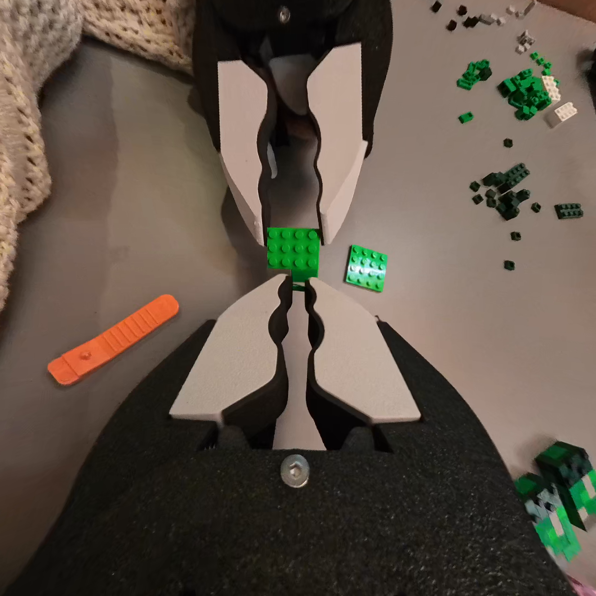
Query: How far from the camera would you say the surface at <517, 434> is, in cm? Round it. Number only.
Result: 21
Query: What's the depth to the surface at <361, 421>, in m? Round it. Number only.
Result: 0.06
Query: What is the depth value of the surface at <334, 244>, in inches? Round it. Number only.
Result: 8
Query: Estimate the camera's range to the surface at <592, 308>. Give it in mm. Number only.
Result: 253
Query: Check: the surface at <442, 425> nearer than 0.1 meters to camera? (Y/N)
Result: Y
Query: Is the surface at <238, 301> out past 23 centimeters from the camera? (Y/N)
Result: N
